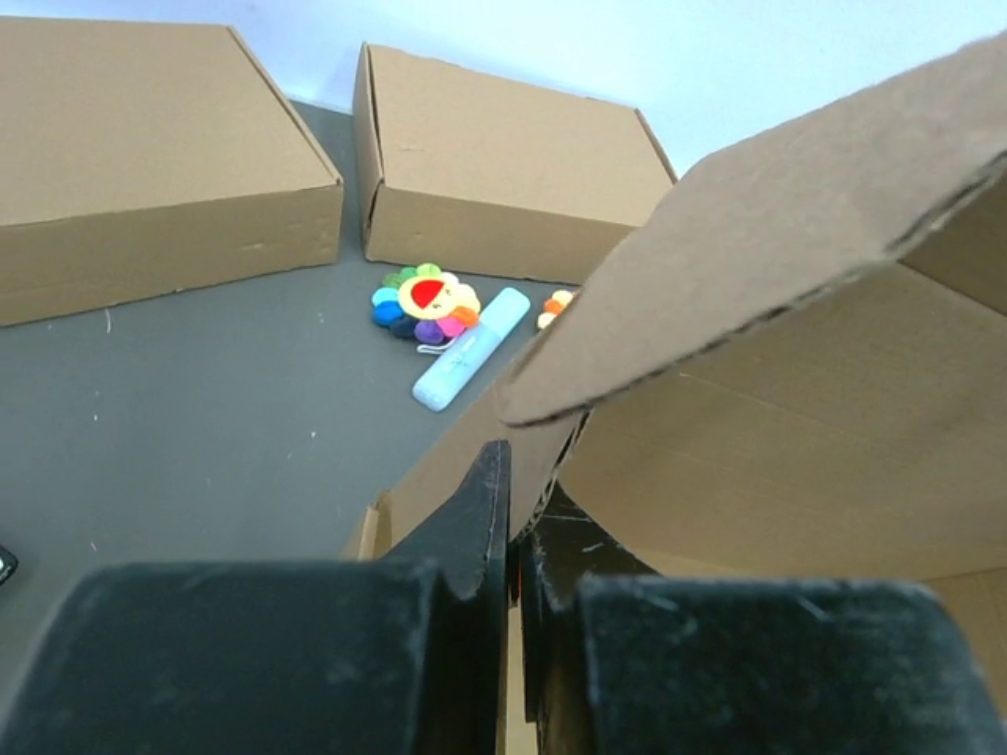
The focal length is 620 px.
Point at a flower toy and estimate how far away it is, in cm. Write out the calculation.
Position in the image: (420, 302)
Edge pixels: (383, 283), (468, 328)
Span in the image = sqrt((468 - 383)^2 + (328 - 283)^2) = 96 px
Real span: about 6.7 cm
Distance = focal length * real span / span in the image = 620 * 6.7 / 96 = 43.3 cm
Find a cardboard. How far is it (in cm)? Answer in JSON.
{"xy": [798, 420], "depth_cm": 20.6}
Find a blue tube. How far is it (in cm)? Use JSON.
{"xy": [466, 354], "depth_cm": 39.1}
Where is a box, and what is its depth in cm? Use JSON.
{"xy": [494, 176], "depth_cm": 43.9}
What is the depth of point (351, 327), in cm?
39.3
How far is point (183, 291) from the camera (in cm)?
36.5
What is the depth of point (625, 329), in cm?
7.9
